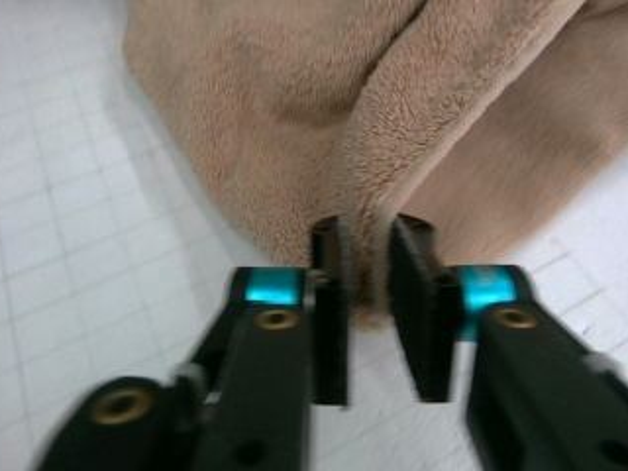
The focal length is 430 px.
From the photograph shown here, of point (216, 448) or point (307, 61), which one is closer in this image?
point (216, 448)

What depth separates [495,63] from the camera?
98 mm

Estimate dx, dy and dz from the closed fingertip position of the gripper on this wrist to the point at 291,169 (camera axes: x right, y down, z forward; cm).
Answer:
(-2.0, -3.2, 5.5)

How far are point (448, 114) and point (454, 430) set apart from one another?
0.105 m

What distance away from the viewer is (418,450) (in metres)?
0.141

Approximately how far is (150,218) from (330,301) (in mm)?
136

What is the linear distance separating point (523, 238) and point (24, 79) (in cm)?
27.1

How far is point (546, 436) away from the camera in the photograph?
4.8 cm

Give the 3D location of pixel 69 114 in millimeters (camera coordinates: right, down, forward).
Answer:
(-127, -63, 223)

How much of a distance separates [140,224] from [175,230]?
0.054 ft

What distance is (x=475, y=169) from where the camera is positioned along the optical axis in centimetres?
19.4

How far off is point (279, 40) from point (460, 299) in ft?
0.414

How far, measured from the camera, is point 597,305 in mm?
167

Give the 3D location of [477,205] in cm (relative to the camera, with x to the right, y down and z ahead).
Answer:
(7.2, -1.3, 18.6)

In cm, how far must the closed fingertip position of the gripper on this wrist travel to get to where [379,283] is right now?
1.4

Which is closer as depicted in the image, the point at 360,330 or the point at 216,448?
the point at 216,448

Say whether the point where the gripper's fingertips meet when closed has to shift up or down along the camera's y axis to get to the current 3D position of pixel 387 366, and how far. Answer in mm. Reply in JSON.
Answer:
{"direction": "down", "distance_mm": 41}

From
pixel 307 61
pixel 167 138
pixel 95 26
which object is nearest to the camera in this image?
pixel 307 61

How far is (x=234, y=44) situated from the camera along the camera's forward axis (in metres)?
0.169

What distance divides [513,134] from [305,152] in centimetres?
10.5

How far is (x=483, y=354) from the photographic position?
0.067 metres

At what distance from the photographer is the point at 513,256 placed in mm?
178

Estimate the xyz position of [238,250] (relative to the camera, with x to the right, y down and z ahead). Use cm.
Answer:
(-3.2, 0.6, 18.1)

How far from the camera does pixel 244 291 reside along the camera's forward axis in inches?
3.22

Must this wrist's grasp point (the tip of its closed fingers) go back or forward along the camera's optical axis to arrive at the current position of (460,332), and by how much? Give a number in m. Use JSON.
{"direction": "back", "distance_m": 0.034}

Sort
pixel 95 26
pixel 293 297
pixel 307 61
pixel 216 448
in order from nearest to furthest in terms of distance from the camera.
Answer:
pixel 216 448, pixel 293 297, pixel 307 61, pixel 95 26

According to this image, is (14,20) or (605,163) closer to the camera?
(605,163)
